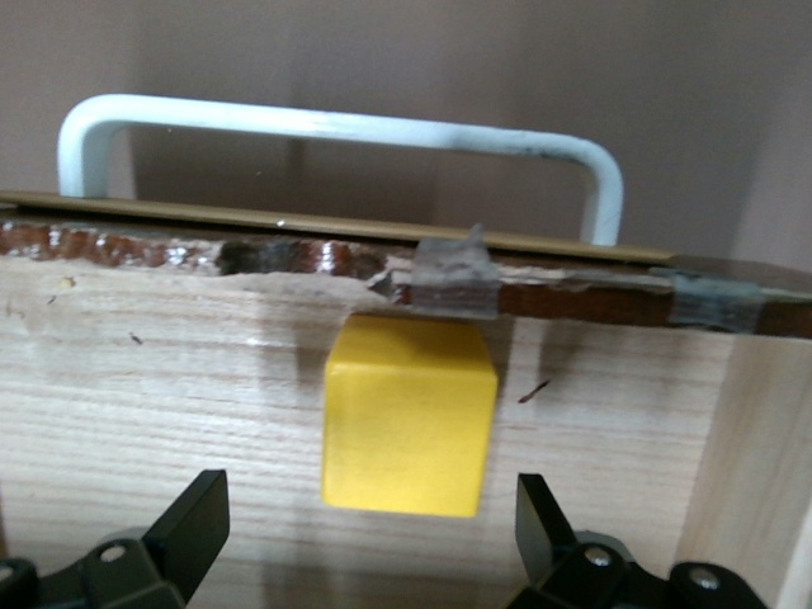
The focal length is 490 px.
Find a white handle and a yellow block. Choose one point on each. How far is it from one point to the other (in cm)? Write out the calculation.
White handle: pixel (91, 123), depth ≈ 14.1 cm
Yellow block: pixel (410, 383), depth ≈ 14.8 cm
Gap in the image plane ≈ 12.0 cm
Depth gap = 14.8 − 14.1 = 0.7 cm
Distance = √(gap in the image plane² + depth gap²) = √(12.0² + 0.7²) = 12.0 cm
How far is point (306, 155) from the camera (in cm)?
28.0
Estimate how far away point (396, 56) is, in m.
0.264
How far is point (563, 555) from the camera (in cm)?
11.0
